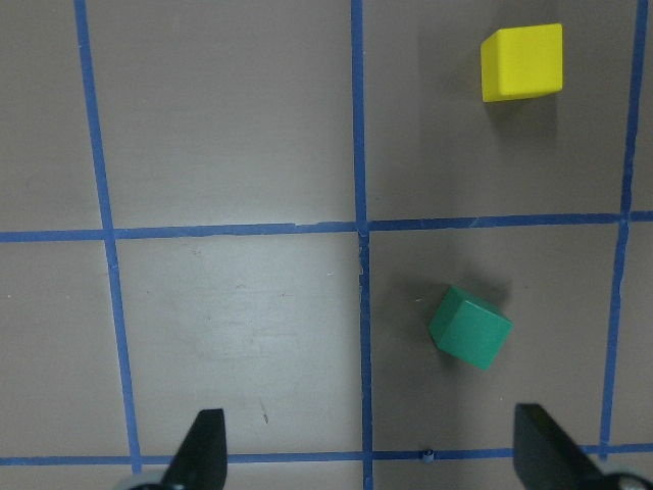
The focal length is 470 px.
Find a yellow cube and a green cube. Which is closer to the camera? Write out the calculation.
Yellow cube: pixel (523, 60), depth: about 36.6 cm
Green cube: pixel (469, 327), depth: about 40.7 cm
Depths: 36.6 < 40.7
Answer: yellow cube
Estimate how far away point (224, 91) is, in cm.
42.0
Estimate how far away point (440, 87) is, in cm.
41.7
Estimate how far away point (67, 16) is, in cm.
41.0
